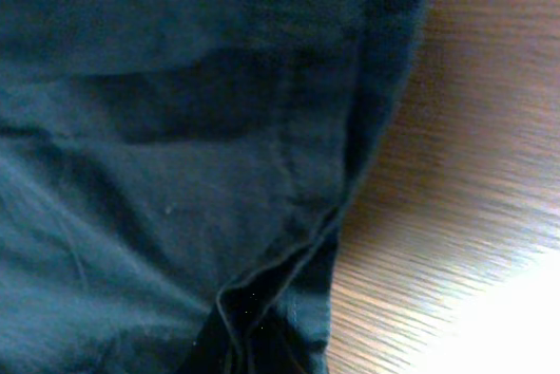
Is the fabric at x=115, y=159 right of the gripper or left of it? Left
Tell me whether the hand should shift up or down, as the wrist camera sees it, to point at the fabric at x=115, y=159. Up
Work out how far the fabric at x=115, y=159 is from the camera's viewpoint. 4.4 inches
